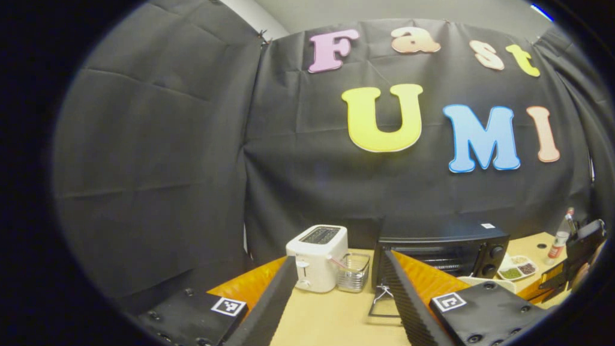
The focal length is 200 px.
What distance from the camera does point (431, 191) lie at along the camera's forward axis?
2.065 feet

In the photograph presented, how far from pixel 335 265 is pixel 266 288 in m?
0.425

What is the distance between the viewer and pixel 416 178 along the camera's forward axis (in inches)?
25.90

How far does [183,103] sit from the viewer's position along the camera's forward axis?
2.017 ft

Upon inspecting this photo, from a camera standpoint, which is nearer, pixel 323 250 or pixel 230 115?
pixel 323 250

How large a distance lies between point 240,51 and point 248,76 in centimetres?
22.4

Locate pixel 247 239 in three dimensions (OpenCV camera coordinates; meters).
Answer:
(-0.328, 0.399, 0.932)

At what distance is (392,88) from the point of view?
28.32 inches

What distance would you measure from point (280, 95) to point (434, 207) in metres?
0.946

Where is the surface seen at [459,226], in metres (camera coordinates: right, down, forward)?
(0.399, 0.169, 0.376)

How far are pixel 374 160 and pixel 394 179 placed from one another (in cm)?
11.7

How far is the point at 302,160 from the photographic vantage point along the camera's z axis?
2.740ft

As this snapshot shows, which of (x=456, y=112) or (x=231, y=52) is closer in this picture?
(x=456, y=112)

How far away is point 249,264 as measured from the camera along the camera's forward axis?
0.857m

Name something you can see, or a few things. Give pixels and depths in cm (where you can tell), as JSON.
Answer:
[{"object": "small wire basket", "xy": [353, 273]}, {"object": "white toaster", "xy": [317, 257], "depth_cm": 43.1}, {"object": "electric oven", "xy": [438, 248]}]

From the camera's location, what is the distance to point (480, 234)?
28.6 centimetres

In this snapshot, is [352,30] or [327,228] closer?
[327,228]

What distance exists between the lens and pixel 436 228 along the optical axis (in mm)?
398
